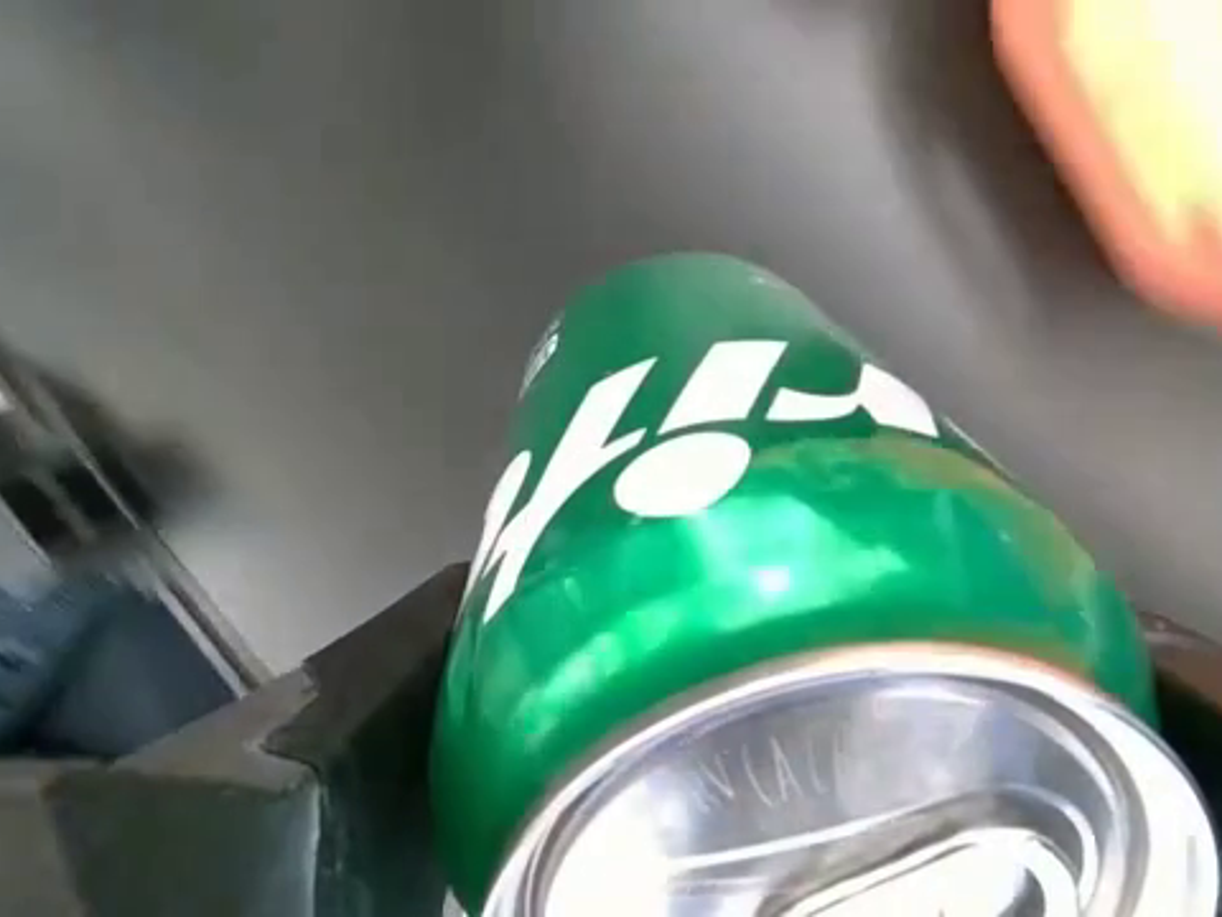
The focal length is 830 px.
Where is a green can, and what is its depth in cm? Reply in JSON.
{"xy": [787, 640], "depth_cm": 6.8}
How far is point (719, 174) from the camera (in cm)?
28.7
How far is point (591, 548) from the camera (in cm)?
7.6
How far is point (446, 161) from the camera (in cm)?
30.2
